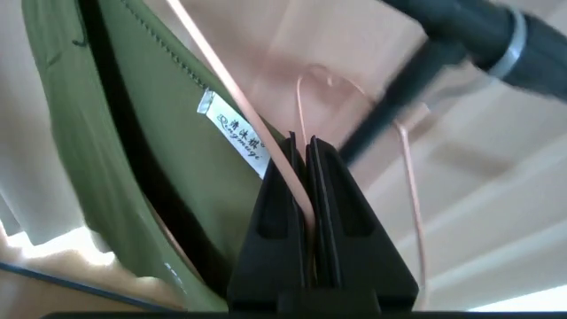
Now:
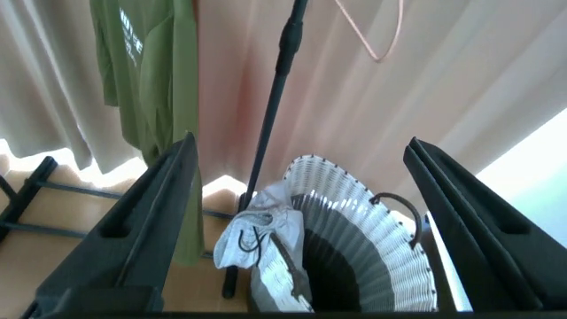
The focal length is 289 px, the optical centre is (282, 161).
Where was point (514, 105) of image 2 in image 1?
[499, 271]
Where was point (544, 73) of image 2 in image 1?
[535, 255]
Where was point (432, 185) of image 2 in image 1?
on the gripper
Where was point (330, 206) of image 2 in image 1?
out of view
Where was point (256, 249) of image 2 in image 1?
out of view
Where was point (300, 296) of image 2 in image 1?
out of view
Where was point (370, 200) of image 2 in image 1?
out of view
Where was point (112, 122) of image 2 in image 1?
[57, 201]
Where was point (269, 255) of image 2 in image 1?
out of view
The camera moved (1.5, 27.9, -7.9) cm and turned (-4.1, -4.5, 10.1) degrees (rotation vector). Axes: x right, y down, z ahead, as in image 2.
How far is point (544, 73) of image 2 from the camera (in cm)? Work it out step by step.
Match in image 1: (535, 255)
Lens distortion: small
Corrected for the turn = (535, 255) rotated by (4.1, 4.5, -10.1) degrees = (586, 189)
Shift in y = 189 - 73 = 116 px
Pixels from centre = 189 - 161 = 28 px
Depth = (focal length · move down - pixels from centre · move ahead) / shift = (289 · 27.9 - 28 · (-7.9)) / 116 = (8063.1 - (-221.2)) / 116 = 8284.3 / 116 = 71.4 cm
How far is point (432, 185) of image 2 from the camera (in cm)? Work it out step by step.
Match in image 1: it moves with the camera, so can't triangulate
Depth ≈ 11.6 cm
